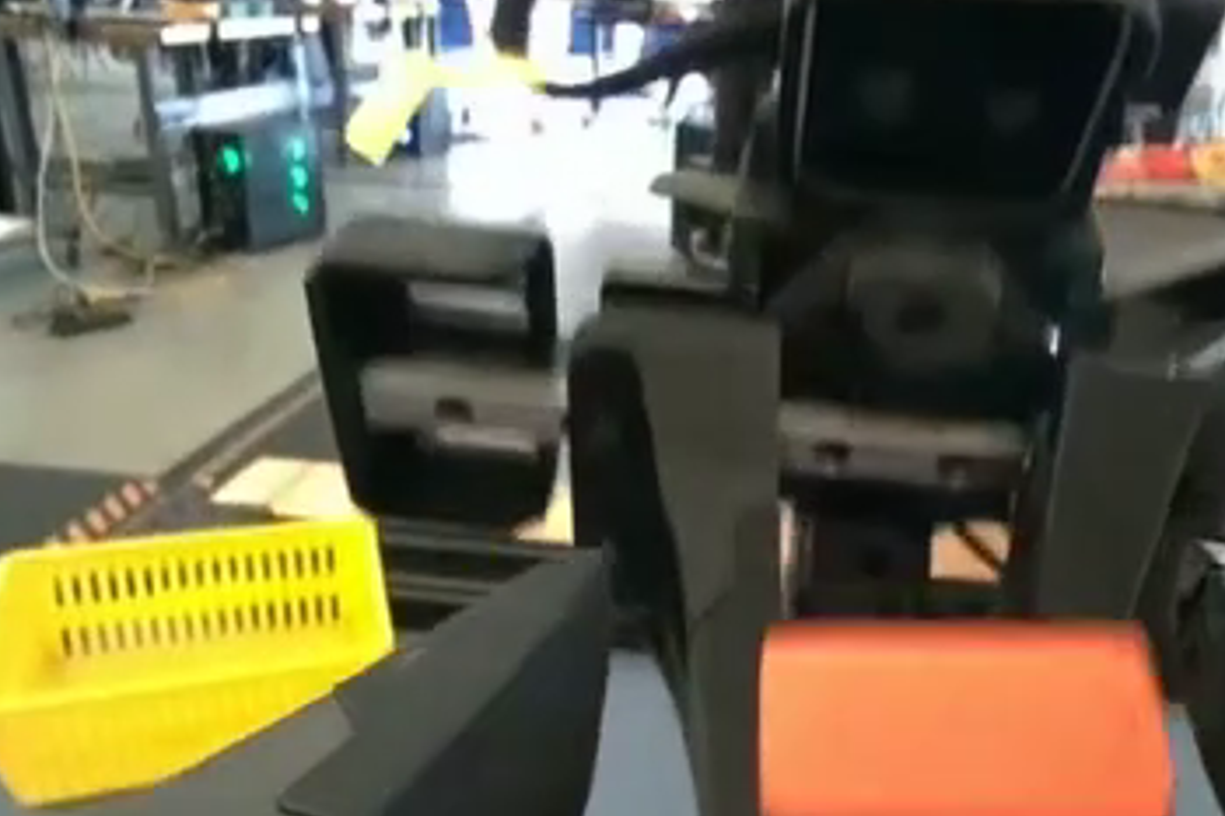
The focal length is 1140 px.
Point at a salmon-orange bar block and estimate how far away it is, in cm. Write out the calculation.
Position in the image: (967, 765)
Edge pixels: (761, 805), (1170, 805)
Apparent size = 1170 - 761 = 409 px
True size ≈ 2.9 cm
Distance = focal length · true size / apparent size = 1140 · 2.9 / 409 = 8.1 cm
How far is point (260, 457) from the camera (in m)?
2.72
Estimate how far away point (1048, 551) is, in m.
0.15
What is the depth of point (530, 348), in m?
0.19
